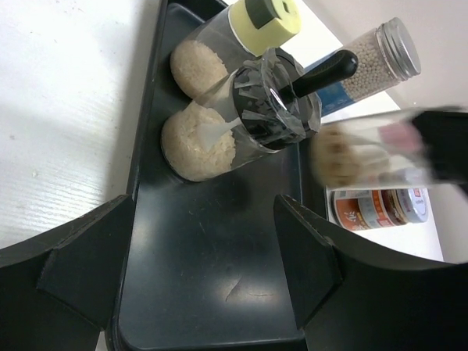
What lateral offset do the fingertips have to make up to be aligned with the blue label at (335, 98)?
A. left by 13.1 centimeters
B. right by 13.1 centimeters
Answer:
B.
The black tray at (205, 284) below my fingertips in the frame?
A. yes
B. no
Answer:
A.
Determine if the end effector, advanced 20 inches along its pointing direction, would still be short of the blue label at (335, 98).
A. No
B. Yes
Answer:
A.
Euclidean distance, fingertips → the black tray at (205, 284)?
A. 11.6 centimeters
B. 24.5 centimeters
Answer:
A.
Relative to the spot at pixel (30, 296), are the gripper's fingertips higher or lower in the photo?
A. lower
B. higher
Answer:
B.
